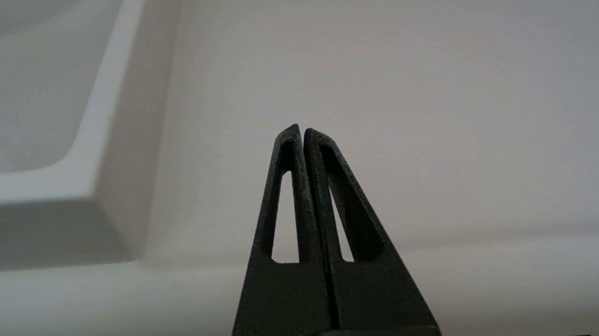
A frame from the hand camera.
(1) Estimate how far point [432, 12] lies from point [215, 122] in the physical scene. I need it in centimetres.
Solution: Looks like 19.5 centimetres.
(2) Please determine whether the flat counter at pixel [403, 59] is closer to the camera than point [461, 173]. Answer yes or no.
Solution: no
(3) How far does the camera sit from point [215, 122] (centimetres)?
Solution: That's 23.9 centimetres.
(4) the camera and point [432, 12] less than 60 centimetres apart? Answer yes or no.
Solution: yes
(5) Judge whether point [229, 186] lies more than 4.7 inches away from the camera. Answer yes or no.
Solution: yes
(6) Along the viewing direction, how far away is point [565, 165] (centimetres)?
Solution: Depth: 21.7 centimetres.
